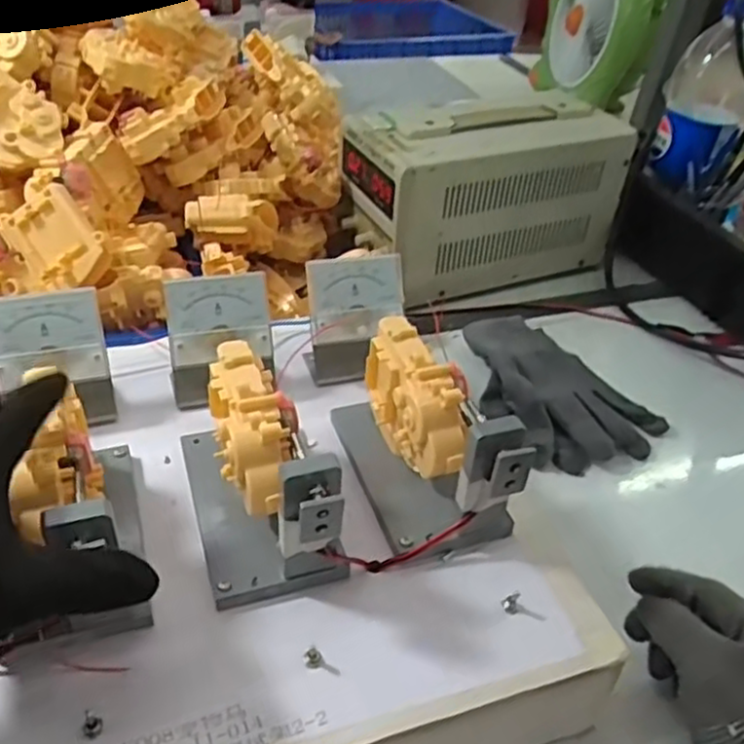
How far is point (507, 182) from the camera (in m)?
0.664
